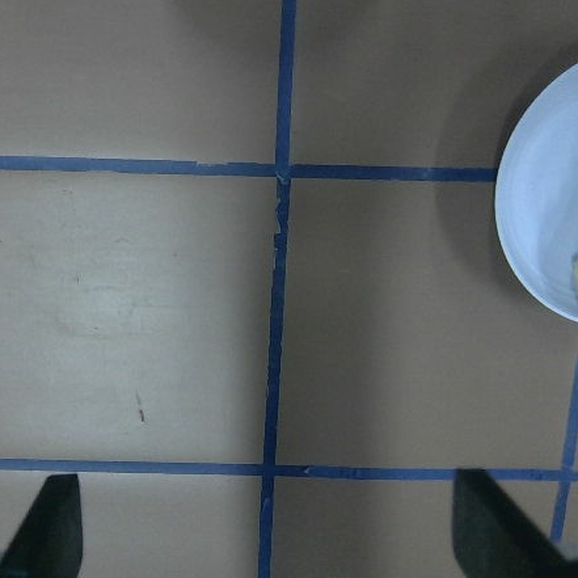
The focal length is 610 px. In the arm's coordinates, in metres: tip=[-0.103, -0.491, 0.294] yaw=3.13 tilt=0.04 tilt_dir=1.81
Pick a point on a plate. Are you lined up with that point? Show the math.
Plate: at (569, 144)
Going straight down, the gripper lands at: (231, 283)
Error right in the picture ≈ 0.246 m
Error up in the picture ≈ 0.098 m
Picture right, in the arm's axes = (cos(yaw), sin(yaw)) = (cos(3.13), sin(3.13)) = (-1.000, 0.012)
Picture up, in the arm's axes = (-sin(yaw), cos(yaw)) = (-0.012, -1.000)
Move = error right × picture right + error up × picture up = 0.246 × (-1.000, 0.012) + 0.098 × (-0.012, -1.000) = (-0.247, -0.095) m
New position = tip + move = (-0.103, -0.491) + (-0.247, -0.095) = (-0.350, -0.586) m
Distance to move = √((-0.247)² + (-0.095)²) = 0.265 m
Lined up (within 0.02 m)? 0.265 ≥ 0.02, so no
